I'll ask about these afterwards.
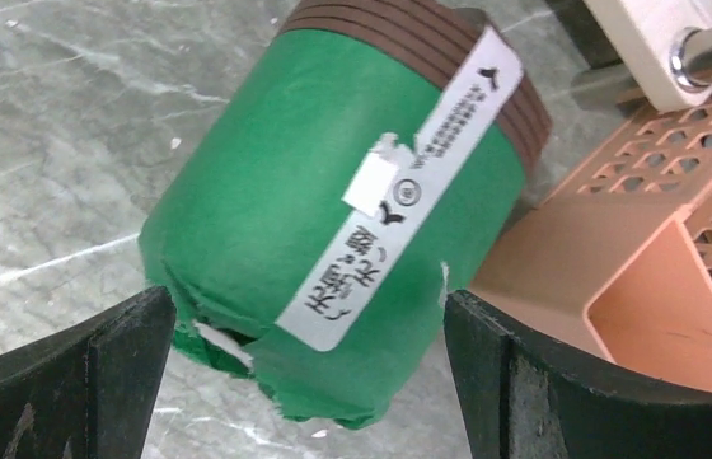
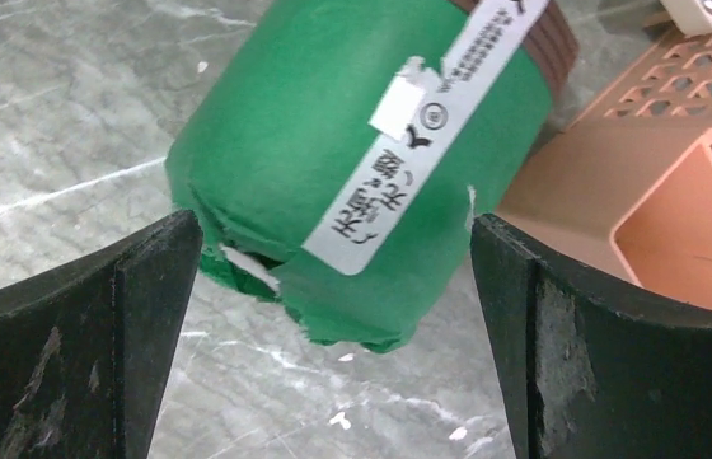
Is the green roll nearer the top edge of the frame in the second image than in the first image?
yes

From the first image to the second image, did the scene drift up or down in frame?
up

